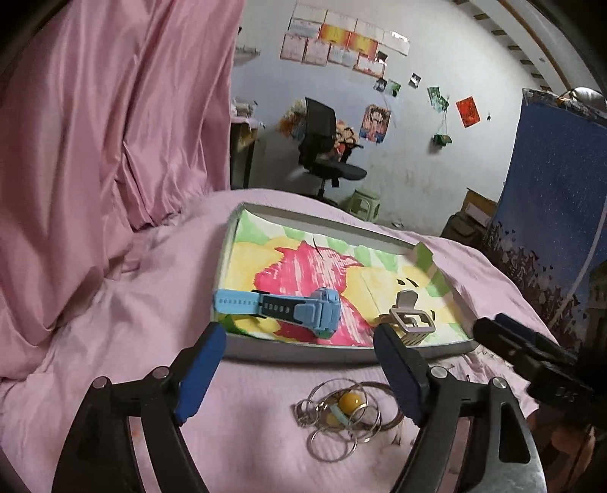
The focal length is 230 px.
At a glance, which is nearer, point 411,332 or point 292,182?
point 411,332

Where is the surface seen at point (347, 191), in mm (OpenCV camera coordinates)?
(463, -706, 2163)

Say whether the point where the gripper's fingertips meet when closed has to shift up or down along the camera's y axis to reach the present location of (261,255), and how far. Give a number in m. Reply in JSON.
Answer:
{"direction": "up", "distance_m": 0.046}

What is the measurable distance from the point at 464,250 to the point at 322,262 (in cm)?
59.9

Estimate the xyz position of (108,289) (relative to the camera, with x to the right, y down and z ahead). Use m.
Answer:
(-0.289, 0.038, 0.264)

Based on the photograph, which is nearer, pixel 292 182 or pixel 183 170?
pixel 183 170

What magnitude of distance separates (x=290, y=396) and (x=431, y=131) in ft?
8.618

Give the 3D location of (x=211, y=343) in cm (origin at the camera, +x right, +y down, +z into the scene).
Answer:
(-3.9, 3.4, 9.3)

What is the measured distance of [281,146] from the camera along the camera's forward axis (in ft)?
6.208

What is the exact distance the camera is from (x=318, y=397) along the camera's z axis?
6.07 inches

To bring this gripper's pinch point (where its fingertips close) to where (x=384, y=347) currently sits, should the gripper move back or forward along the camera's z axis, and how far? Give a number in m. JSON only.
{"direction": "back", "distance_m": 0.036}

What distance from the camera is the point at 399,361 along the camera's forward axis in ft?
0.258

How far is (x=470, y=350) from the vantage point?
0.244m

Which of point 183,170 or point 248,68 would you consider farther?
point 248,68

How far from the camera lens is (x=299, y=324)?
7.11 inches

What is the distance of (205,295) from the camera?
0.220 metres

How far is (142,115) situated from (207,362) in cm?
81.2

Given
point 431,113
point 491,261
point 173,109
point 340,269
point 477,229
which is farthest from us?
point 431,113

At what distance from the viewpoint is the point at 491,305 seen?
0.377m

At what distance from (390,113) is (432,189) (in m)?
0.960

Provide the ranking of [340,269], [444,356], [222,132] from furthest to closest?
[222,132], [340,269], [444,356]

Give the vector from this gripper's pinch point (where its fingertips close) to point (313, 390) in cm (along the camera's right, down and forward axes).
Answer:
(1.0, 6.1, 2.8)

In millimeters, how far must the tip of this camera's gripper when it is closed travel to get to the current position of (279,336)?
74

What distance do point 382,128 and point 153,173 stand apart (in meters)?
2.043

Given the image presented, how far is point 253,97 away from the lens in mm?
1611

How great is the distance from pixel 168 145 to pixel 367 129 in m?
1.835

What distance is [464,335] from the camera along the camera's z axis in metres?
0.270
